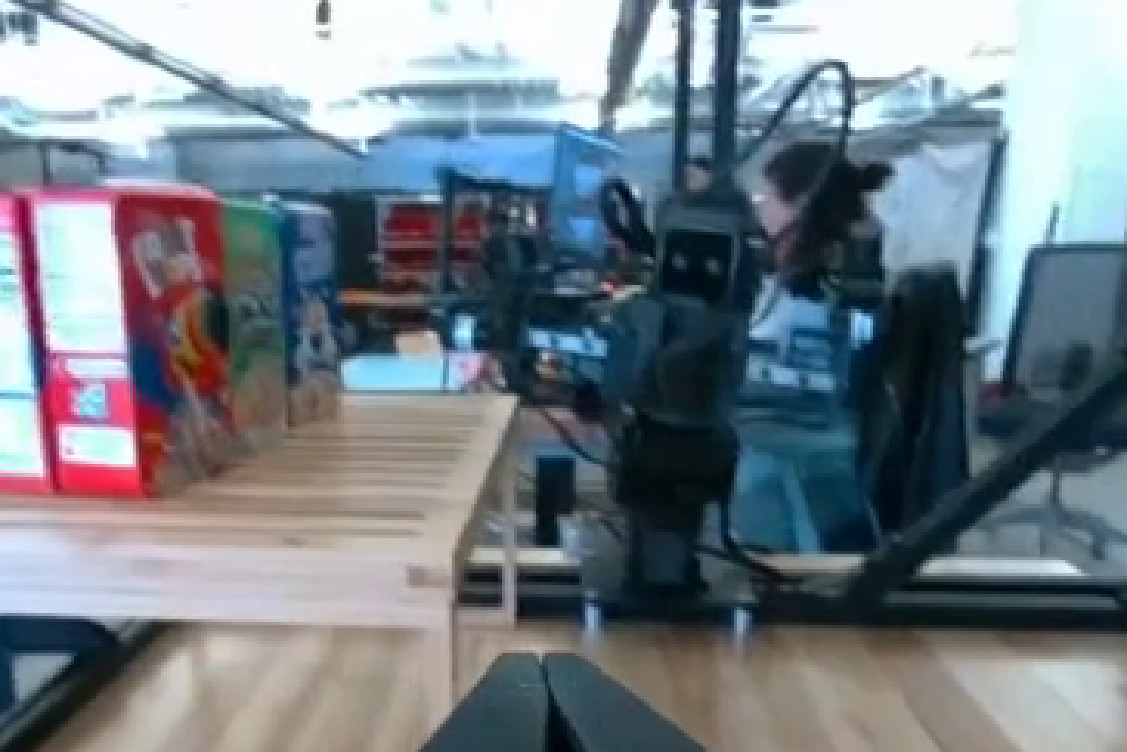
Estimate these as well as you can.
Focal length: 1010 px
A gripper closing on the box at (125, 239) needs an opening of about 7.8 cm.
The distance from the camera to the box at (125, 239) is 37.9 cm.
From one end to the other, the box at (125, 239) is roughly 11.8 cm.
